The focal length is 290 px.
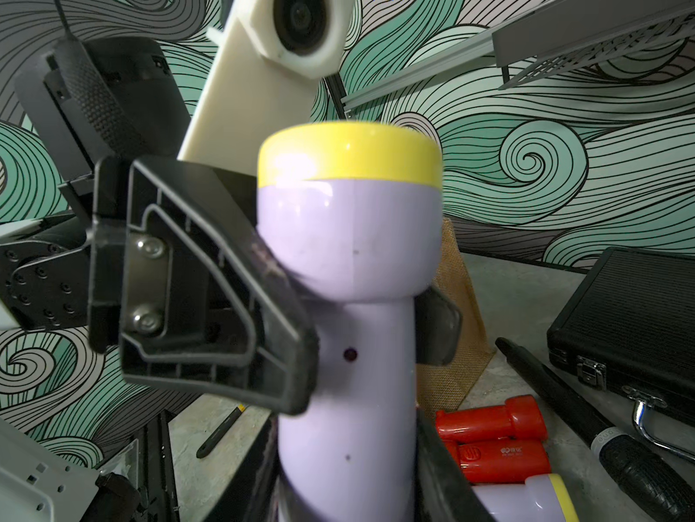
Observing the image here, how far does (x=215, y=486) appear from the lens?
452mm

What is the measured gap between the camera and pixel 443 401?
41.1cm

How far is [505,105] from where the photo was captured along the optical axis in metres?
0.518

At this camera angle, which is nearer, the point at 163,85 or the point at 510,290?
the point at 163,85

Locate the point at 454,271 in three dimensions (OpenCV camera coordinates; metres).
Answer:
(0.141, 0.013, 0.389)

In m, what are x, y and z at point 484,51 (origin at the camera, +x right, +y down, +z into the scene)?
(0.225, -0.322, 0.483)

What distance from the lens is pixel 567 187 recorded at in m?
0.508

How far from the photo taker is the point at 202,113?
0.351ft

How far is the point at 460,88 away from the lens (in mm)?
561

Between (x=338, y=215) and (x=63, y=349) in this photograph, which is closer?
(x=338, y=215)

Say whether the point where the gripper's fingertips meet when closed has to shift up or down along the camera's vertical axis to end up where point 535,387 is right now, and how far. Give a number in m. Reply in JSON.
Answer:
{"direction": "down", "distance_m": 0.100}

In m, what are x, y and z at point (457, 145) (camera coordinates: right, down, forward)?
(0.232, -0.228, 0.625)

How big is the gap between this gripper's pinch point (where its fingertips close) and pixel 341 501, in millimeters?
27

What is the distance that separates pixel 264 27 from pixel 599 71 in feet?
1.689

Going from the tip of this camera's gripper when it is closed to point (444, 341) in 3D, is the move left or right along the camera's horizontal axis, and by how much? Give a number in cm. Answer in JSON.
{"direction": "right", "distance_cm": 3.4}

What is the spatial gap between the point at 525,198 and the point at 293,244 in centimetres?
62.4

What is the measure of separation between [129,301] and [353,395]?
0.066m

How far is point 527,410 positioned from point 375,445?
35.9 cm

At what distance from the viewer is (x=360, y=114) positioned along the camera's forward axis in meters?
0.782

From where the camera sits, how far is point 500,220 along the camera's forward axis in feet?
2.071

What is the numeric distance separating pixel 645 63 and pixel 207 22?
2.405 ft

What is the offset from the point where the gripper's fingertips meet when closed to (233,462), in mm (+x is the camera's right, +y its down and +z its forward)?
(-184, 255, 378)

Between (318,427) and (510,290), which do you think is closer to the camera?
(318,427)

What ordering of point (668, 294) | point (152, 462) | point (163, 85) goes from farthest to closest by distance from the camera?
point (152, 462), point (668, 294), point (163, 85)

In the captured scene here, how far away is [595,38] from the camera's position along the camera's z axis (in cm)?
27.8

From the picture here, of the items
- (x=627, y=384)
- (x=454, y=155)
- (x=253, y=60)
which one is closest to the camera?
(x=253, y=60)

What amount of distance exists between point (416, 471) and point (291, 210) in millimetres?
73
